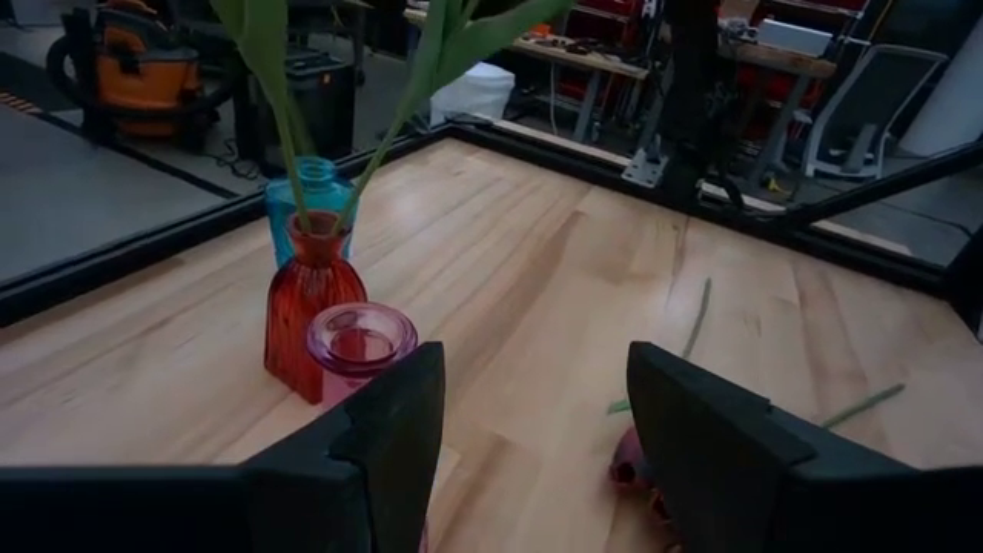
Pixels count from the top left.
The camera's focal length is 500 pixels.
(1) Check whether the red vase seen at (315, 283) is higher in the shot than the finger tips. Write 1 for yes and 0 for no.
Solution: 1
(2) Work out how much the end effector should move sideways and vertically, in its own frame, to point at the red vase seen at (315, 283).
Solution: left: 11.6 cm, down: 4.5 cm
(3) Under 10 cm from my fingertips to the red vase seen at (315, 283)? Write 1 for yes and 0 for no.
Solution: 0
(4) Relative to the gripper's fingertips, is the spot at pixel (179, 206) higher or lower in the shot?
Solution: higher
